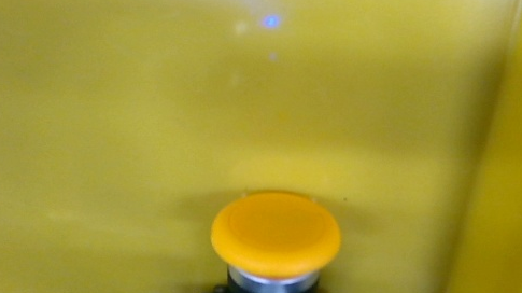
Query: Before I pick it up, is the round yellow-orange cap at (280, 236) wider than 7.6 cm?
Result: Nope
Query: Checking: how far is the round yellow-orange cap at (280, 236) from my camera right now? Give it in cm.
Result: The round yellow-orange cap at (280, 236) sits about 12.3 cm away.
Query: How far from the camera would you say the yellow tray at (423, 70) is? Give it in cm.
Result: Roughly 12.7 cm.
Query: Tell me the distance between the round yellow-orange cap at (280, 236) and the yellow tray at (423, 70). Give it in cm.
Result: roughly 6.6 cm
